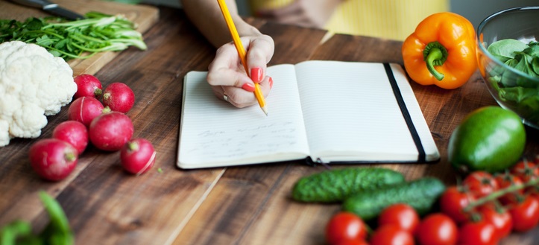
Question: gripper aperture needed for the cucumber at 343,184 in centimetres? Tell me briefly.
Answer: My estimate is 3.0 cm.

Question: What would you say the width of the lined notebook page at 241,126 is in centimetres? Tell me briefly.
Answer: Close to 14.0 cm.

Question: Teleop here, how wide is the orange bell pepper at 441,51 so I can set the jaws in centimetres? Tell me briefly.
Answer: I'd estimate 8.8 cm.

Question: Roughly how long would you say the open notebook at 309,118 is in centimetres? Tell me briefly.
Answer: Probably 27.6 cm.

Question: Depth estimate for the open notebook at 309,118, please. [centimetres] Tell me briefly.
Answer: About 87.8 cm from the camera.

